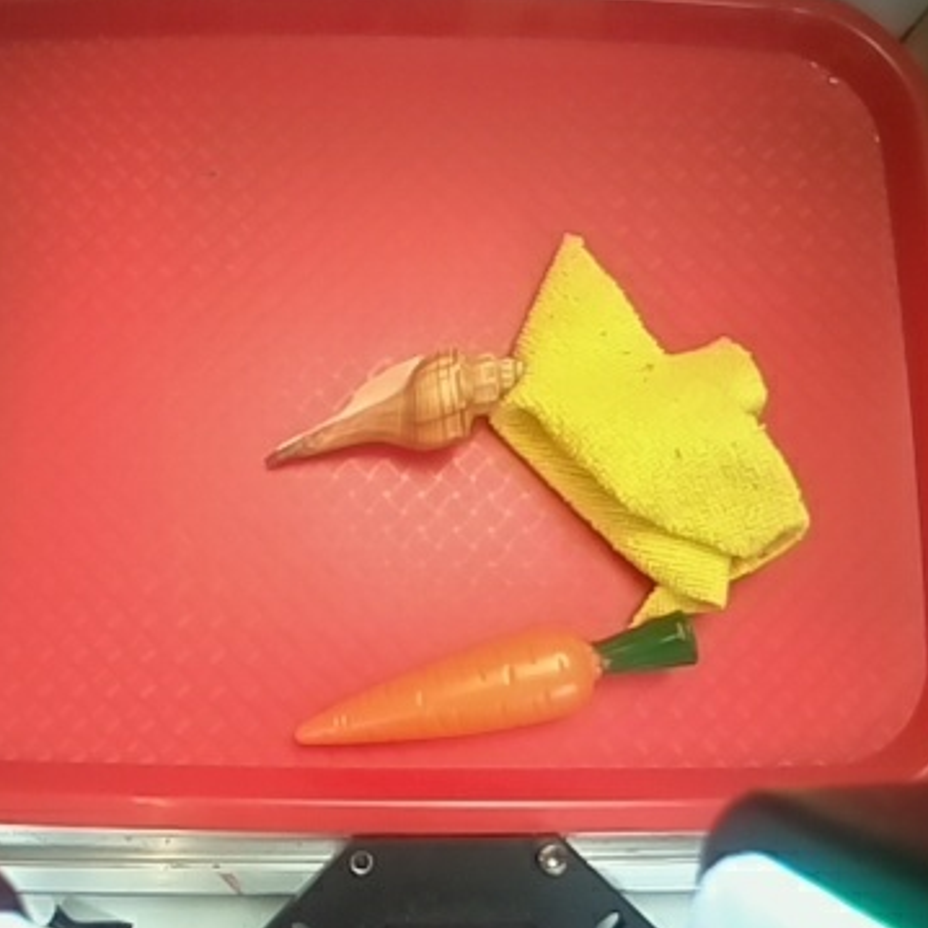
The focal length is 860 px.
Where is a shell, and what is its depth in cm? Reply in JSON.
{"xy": [407, 407], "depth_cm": 26.5}
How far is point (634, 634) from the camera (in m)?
0.267
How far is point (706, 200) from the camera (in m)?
0.305
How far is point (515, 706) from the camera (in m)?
0.262
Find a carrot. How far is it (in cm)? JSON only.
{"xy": [479, 686], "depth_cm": 26.2}
